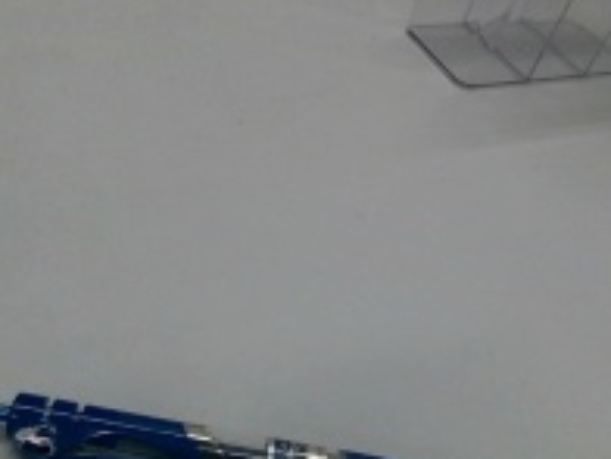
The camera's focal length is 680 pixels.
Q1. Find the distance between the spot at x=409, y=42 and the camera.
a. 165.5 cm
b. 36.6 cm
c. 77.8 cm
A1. b

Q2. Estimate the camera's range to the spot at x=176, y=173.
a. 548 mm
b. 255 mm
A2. b

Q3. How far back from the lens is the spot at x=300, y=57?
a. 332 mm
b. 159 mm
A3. a

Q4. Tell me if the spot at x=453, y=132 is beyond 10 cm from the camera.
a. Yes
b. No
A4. a

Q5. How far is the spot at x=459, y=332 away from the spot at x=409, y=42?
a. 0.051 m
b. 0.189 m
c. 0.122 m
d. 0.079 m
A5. b

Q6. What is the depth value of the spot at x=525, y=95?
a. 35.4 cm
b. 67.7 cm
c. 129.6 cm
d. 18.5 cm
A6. a

